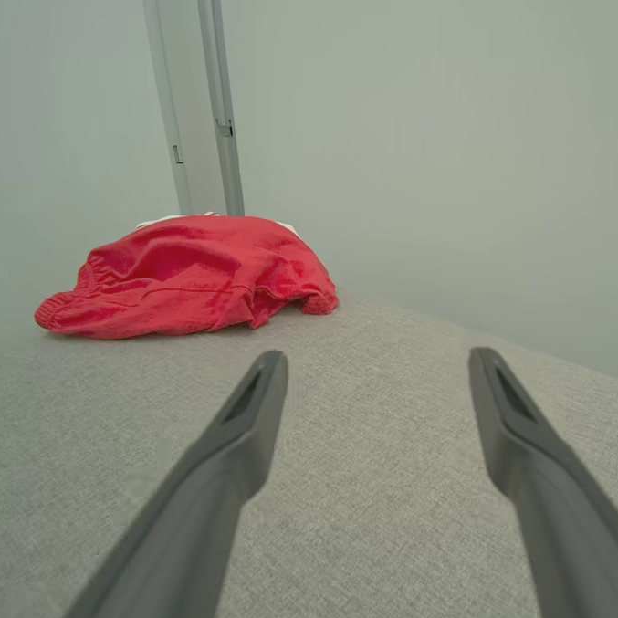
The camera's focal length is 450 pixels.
Let me know the length of the garment at (189,273).
254 millimetres.
